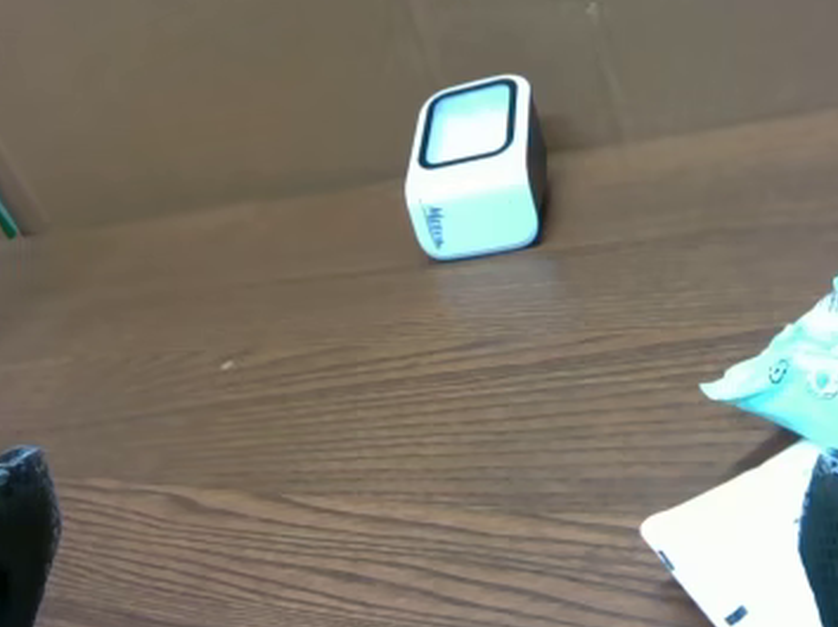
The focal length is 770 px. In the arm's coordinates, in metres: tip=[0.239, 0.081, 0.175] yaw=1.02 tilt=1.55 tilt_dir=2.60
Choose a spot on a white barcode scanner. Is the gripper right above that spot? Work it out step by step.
White barcode scanner: at (476, 169)
Spot straight below the gripper: below the image
Offset right in the image ≈ -0.013 m
Offset up in the image ≈ 0.419 m
Image right, in the arm's axes = (cos(yaw), sin(yaw)) = (cos(1.02), sin(1.02)) = (0.523, 0.852)
Image up, in the arm's axes = (-sin(yaw), cos(yaw)) = (-0.852, 0.523)
Move = offset right × image right + offset up × image up = -0.013 × (0.523, 0.852) + 0.419 × (-0.852, 0.523) = (-0.364, 0.208) m
New position = tip + move = (0.239, 0.081) + (-0.364, 0.208) = (-0.125, 0.289) m
Length of the move = √((-0.364)² + 0.208²) = 0.419 m
Lined up (within 0.02 m)? 0.419 ≥ 0.02, so no
